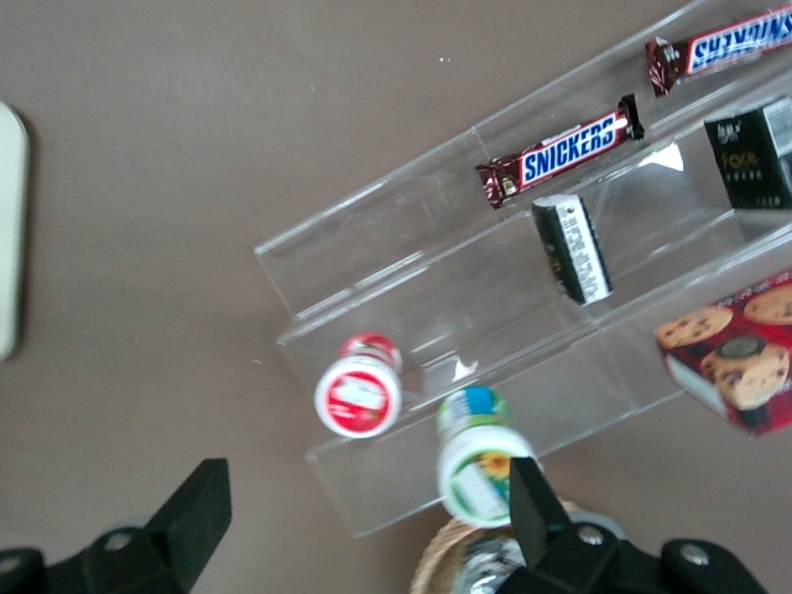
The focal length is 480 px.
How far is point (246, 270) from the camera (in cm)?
48.2
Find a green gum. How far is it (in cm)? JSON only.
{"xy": [475, 464], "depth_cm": 26.0}
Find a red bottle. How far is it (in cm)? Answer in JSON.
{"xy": [359, 391], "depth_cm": 32.0}
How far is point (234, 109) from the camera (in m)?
0.45
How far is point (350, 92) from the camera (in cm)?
44.4
